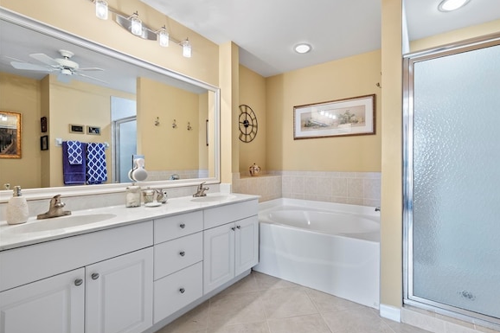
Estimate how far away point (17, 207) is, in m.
1.212
